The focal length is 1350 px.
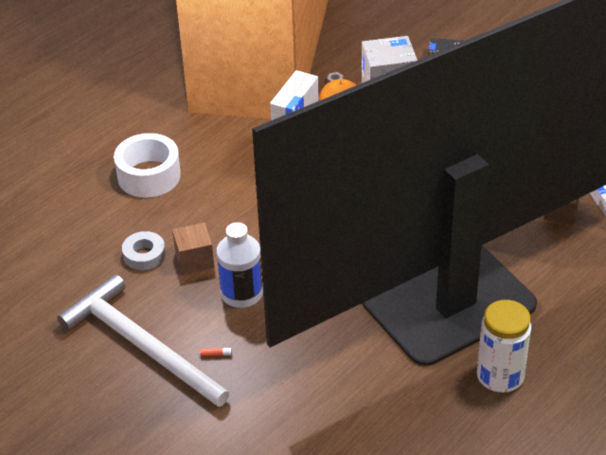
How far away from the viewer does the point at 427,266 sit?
1898 millimetres

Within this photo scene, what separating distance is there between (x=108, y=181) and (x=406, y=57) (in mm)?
526

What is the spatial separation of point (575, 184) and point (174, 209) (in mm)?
629

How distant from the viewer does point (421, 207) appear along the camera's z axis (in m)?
1.808

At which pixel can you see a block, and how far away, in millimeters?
[193,248], 2015 millimeters

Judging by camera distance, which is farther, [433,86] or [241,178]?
[241,178]

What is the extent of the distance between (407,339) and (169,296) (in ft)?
1.198

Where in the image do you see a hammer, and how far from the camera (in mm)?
[139,337], 1924 mm

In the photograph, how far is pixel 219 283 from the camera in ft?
6.661

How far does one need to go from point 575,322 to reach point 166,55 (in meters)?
0.926

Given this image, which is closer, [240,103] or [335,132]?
[335,132]

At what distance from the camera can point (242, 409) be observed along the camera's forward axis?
1.857m

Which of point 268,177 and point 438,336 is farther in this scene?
point 438,336

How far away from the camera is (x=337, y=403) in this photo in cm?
186.0

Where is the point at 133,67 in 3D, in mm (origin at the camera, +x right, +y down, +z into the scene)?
(-305, -287, 2423)

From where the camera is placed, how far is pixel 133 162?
87.61 inches

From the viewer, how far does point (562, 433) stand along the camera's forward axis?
1.813 m

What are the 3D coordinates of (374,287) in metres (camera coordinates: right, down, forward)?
(0.098, 0.083, 1.858)

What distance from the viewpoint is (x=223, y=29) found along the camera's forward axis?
86.36 inches
